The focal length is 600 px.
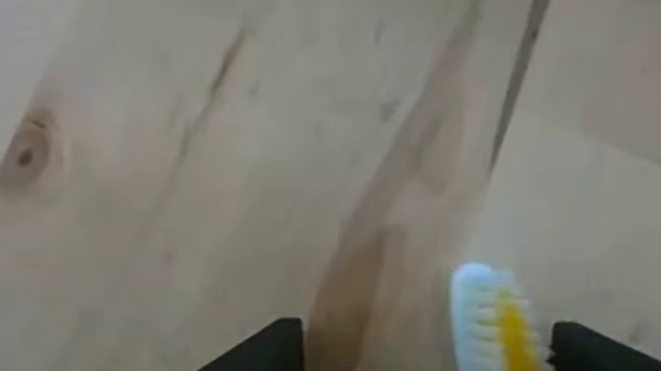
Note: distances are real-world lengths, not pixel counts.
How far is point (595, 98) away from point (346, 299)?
6.5 centimetres

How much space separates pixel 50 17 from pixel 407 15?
70mm

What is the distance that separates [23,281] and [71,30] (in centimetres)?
4.9

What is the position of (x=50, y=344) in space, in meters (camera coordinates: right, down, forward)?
(-0.051, 0.029, 0.110)

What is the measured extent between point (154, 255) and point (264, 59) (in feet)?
0.143

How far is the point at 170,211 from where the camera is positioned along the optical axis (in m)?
0.115

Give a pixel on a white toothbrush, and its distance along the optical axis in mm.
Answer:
(503, 355), 108 mm

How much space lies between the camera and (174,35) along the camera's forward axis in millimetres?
122

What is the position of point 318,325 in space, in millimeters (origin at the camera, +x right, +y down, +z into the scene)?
(-2, 26, 111)

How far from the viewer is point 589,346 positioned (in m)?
0.089

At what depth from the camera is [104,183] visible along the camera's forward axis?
116mm

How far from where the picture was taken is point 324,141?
0.387ft

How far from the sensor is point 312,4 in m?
0.124

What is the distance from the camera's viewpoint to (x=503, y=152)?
11.8 cm

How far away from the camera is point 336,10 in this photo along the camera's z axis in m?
0.124
